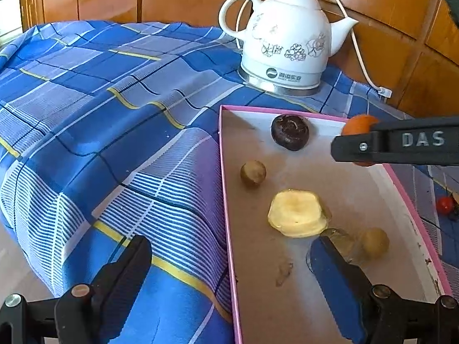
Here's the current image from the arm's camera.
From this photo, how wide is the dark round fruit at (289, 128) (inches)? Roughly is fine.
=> It's about 2 in across.
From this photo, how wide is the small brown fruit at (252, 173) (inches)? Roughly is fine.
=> It's about 1 in across.
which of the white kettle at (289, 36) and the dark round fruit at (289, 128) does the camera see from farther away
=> Looks like the white kettle.
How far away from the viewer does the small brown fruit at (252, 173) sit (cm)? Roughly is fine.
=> About 23 cm from the camera.
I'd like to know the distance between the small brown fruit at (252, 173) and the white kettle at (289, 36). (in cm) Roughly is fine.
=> About 24 cm, straight-line.
